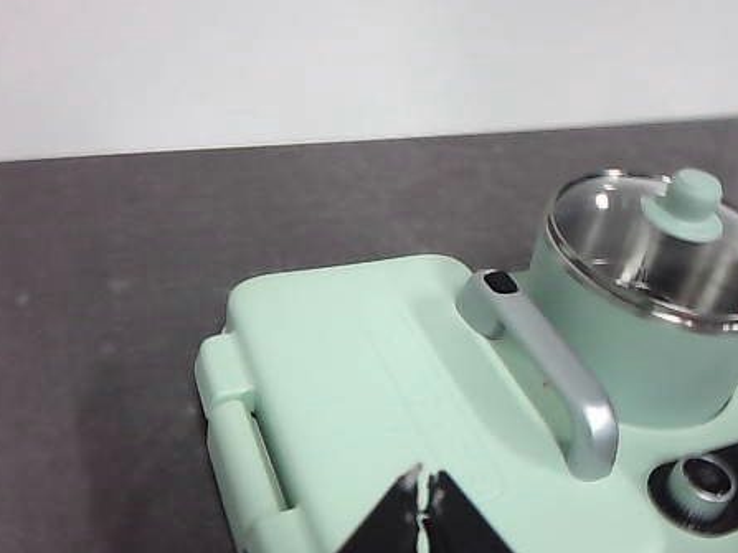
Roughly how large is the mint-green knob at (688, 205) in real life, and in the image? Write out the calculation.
True size ≈ 4.4 cm
Endpoints: (643, 205), (719, 205)
Apparent size = 719 - 643 = 76 px
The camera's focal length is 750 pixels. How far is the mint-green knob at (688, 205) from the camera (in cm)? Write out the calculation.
Distance = focal length · true size / apparent size = 750 · 4.4 / 76 = 43.4 cm
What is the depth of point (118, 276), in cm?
57.2
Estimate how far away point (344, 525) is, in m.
0.339
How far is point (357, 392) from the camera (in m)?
0.403
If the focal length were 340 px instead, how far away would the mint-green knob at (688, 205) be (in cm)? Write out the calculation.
Distance = focal length · true size / apparent size = 340 · 4.4 / 76 = 19.7 cm
